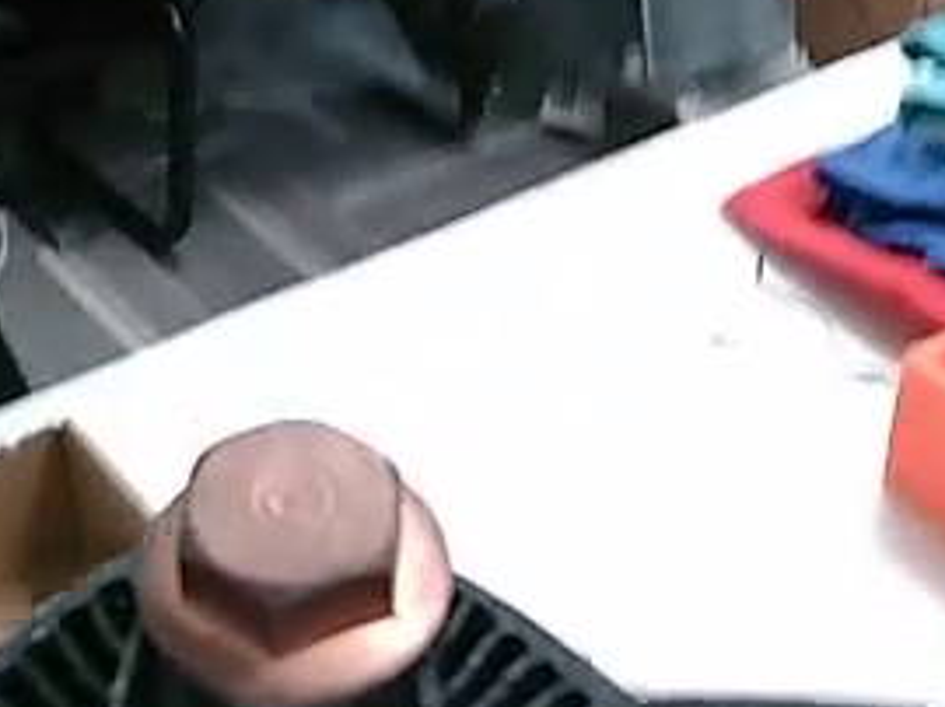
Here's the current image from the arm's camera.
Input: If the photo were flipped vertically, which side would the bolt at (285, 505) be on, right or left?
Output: left
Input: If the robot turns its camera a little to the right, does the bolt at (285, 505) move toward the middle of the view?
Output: no
